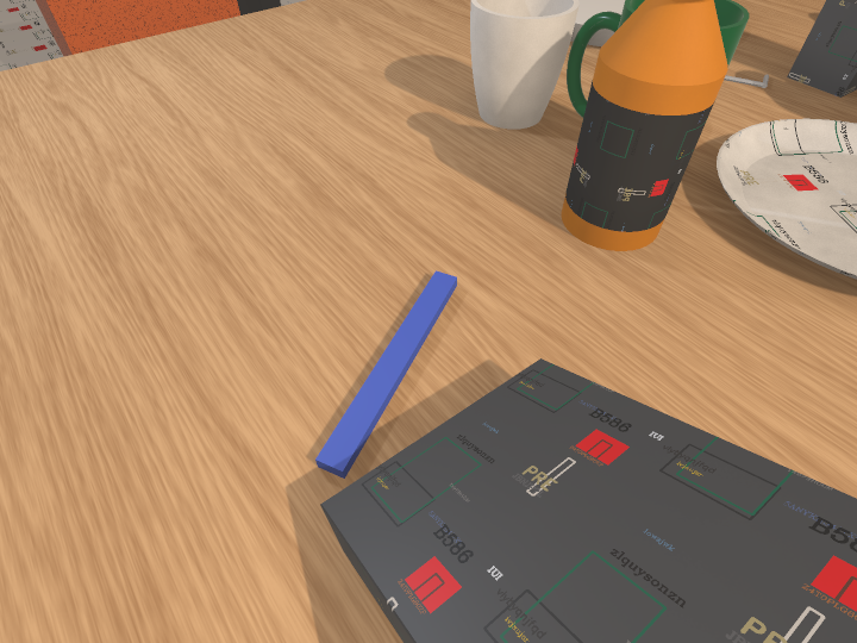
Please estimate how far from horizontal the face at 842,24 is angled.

90 deg

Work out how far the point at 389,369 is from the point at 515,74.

25.2 centimetres

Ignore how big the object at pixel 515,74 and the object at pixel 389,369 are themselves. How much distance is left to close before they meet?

17.9 centimetres

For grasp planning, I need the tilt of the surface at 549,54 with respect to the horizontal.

85 deg

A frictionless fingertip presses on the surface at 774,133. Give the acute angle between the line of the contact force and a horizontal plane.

56 deg

